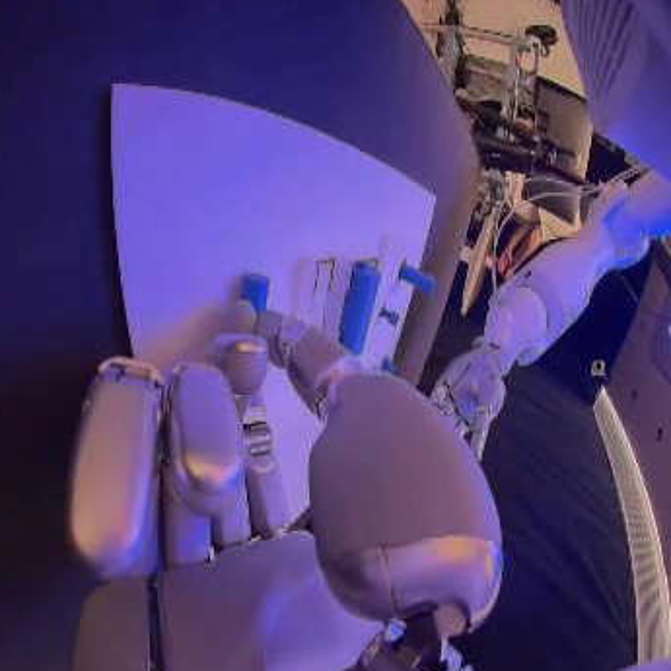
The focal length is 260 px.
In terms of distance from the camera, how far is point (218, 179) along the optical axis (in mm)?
108

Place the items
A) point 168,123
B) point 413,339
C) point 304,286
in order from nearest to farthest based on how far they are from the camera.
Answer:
point 168,123 → point 304,286 → point 413,339

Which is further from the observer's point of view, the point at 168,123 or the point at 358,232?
the point at 358,232

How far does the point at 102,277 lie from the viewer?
3.01 inches

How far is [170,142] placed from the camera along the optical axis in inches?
3.26

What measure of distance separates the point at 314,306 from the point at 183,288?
94mm

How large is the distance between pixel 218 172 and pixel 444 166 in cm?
37.5

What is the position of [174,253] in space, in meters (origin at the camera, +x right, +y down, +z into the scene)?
(-0.070, -0.031, 0.101)

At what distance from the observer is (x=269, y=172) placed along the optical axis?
130 mm

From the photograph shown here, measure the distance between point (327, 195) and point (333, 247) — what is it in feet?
0.114

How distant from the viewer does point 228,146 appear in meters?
0.106

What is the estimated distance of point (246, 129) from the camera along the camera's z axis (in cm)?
11.0

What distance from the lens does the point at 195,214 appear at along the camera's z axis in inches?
4.08

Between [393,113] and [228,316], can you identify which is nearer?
[228,316]

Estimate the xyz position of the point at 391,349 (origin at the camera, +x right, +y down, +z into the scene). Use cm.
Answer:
(8.8, 1.6, 40.7)

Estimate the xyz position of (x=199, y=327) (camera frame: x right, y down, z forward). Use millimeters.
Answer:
(-70, -5, 124)

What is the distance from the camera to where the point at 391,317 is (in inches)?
11.68

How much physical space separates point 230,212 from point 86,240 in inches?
2.65

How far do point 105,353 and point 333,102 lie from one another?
6.81 inches

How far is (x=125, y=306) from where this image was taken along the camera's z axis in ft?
0.286

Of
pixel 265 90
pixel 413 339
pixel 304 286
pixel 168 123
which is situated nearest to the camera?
pixel 168 123

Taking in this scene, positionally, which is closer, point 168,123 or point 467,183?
point 168,123

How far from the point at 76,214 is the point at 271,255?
0.339 ft
